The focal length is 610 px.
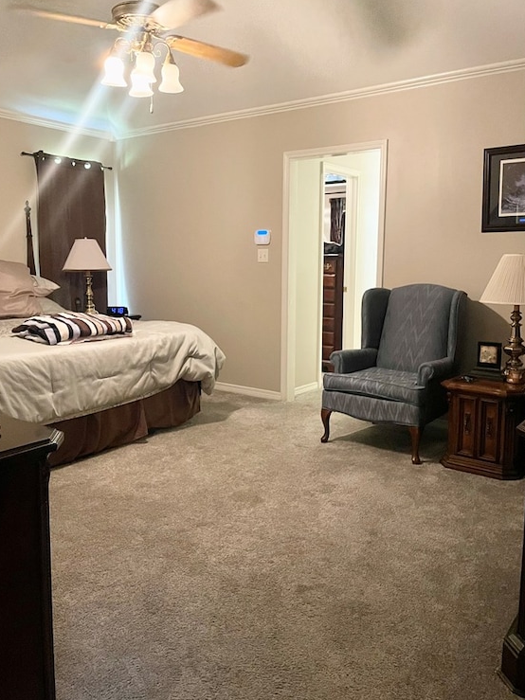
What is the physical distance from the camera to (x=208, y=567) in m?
2.39

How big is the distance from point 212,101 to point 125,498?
351cm

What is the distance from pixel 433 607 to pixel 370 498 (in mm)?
961

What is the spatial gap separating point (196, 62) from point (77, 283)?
7.62 feet

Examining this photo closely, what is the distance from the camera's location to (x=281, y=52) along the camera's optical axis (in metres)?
4.28

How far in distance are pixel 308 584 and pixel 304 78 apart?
12.0 feet

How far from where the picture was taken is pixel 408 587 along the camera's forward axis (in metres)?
2.25

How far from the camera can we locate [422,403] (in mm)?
3537

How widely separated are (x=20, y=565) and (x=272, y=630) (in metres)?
1.01

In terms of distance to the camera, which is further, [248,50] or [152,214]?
[152,214]

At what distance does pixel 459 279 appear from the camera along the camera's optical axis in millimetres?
4117

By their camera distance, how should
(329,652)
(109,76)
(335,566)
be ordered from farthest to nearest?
(109,76), (335,566), (329,652)

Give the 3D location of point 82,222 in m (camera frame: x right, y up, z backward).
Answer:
(-1.71, 1.22, -5.77)

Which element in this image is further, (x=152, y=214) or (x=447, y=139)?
(x=152, y=214)

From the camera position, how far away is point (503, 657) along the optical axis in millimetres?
1760

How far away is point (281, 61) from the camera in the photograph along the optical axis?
14.3 feet

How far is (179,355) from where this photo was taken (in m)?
4.11

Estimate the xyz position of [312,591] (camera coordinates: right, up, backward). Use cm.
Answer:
(18, -88, -222)

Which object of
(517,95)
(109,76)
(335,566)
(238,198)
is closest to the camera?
(335,566)

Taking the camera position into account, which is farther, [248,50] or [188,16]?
[248,50]

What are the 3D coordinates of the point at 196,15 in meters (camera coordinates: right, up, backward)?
(-0.30, 1.51, -2.69)

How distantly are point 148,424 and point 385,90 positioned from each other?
9.50ft

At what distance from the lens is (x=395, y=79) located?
419cm
